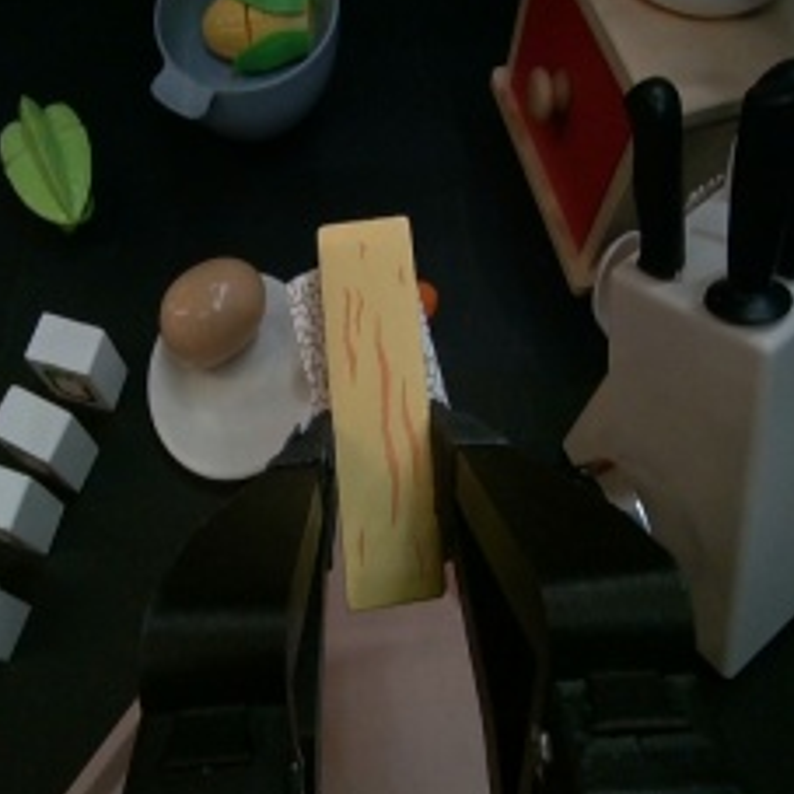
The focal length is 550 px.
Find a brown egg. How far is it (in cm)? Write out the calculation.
Location: (215, 306)
Edges: (159, 314), (260, 314)
Size in pixels = 260 - 159 = 101 px
Actual size ≈ 5.2 cm
Depth = focal length · actual size / size in pixels = 550 · 5.2 / 101 = 28.3 cm
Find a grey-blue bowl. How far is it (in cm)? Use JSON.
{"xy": [253, 33], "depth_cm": 38.0}
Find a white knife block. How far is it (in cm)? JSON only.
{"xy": [711, 417], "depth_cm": 20.8}
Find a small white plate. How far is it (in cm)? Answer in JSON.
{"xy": [190, 424], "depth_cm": 29.4}
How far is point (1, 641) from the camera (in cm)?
24.7
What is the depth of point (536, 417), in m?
0.30
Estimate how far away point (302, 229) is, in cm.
35.4
